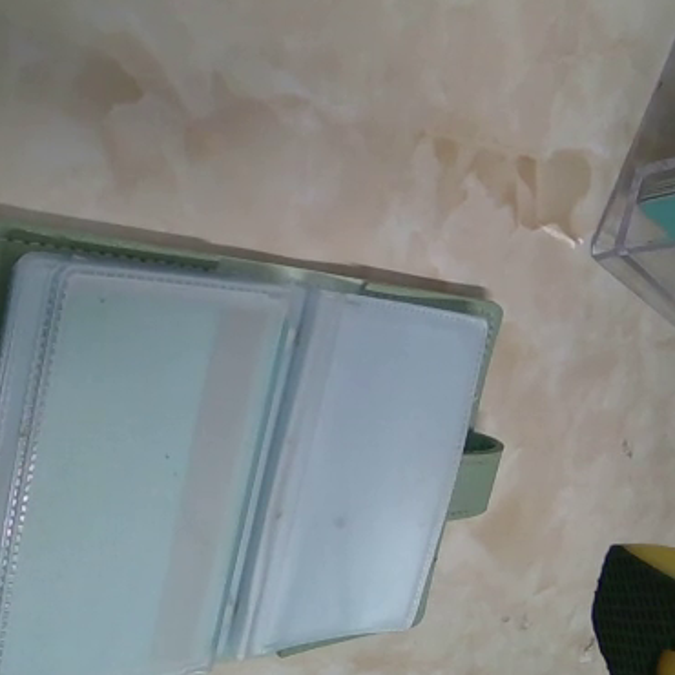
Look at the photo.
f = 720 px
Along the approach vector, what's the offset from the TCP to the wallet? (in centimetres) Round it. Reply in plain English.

Approximately 6 cm.

